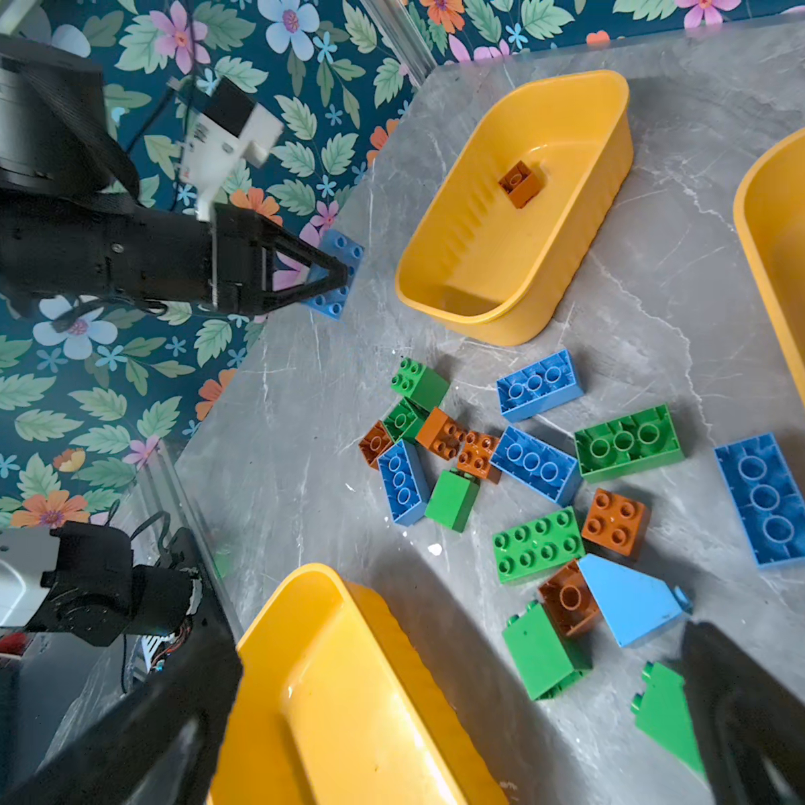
Prompt: Estimate how much forward motion is left before the fingertips draw even with the stray green brick at (539,546).
A: 6.4 in
B: 11.7 in
Response: A: 6.4 in

Prompt: Estimate the left/right move needed to align the gripper with the stray green brick at (539,546).
A: right 2.4 in
B: left 2.4 in
Response: A: right 2.4 in

